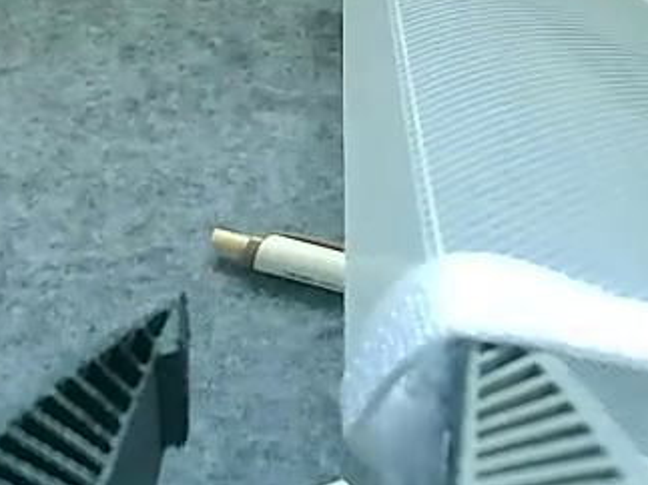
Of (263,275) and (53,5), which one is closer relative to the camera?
(263,275)

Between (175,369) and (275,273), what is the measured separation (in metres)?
0.124

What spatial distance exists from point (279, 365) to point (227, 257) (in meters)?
0.035

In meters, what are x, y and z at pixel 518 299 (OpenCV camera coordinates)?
(0.025, 0.007, 0.124)

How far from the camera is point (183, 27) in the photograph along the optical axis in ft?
0.978

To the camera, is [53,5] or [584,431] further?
[53,5]

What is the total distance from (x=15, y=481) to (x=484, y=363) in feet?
0.184

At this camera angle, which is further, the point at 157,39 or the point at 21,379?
the point at 157,39

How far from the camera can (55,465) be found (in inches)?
3.80

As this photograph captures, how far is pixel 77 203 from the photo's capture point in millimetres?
254

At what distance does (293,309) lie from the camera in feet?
0.792

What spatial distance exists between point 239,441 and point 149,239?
0.063 m

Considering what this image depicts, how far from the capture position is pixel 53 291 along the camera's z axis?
0.780ft

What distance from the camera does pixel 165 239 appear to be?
0.819 ft

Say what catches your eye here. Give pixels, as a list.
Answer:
- pouch (576, 125)

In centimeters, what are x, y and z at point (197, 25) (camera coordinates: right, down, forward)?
(-4.2, -7.3, 29.9)

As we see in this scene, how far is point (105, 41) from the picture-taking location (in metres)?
0.291

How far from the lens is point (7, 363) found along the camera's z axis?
0.225 m
